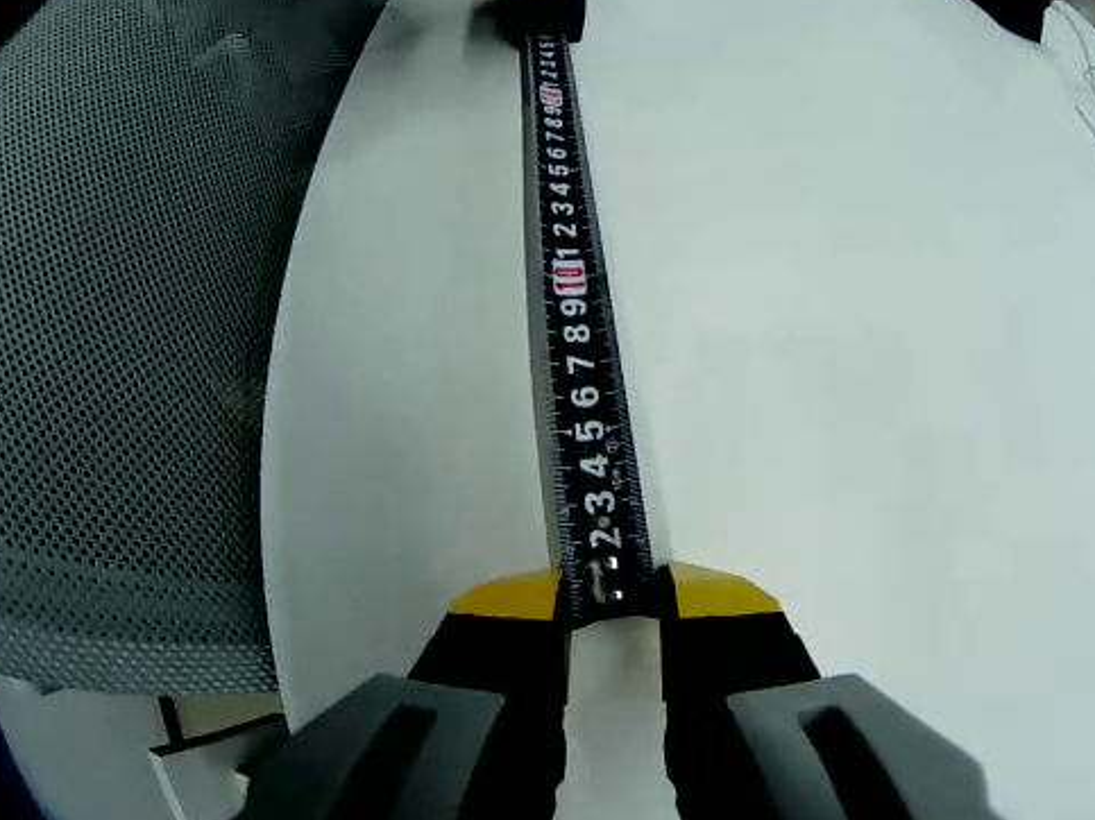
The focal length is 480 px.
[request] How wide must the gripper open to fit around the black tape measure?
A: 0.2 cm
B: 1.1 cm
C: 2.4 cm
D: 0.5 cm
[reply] C
